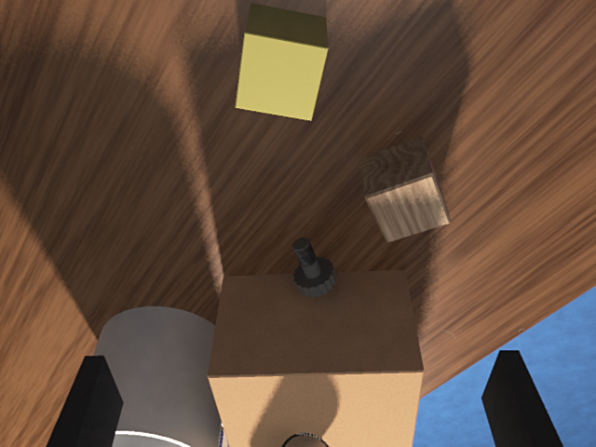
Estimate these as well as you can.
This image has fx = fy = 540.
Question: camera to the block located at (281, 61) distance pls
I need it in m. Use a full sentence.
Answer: From where the picture was taken, the block located at (281, 61) is about 0.202 m away.

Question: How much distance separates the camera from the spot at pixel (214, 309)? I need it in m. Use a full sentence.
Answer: The image puts the spot at pixel (214, 309) at a depth of 0.346 m.

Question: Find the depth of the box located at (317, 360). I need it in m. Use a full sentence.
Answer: Relative to the camera, the box located at (317, 360) sits at a depth of 0.274 m.

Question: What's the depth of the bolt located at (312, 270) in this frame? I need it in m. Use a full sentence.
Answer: The distance from the camera to the bolt located at (312, 270) is 0.297 m.

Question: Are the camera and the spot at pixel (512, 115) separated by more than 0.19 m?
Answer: yes

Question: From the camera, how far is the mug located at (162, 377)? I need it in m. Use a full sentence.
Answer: The mug located at (162, 377) appears at a camera distance of 0.308 m.

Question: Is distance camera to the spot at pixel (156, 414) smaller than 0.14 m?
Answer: no

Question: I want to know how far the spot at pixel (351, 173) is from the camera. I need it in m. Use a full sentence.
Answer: The distance from the camera to the spot at pixel (351, 173) comes out to 0.273 m.

